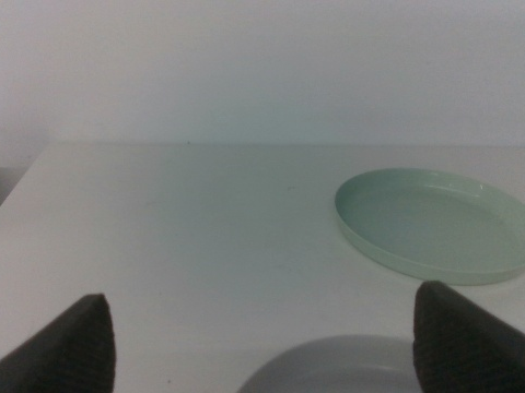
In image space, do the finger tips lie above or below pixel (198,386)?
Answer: above
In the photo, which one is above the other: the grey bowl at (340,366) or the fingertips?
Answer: the fingertips
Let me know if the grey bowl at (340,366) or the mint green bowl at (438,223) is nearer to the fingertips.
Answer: the grey bowl
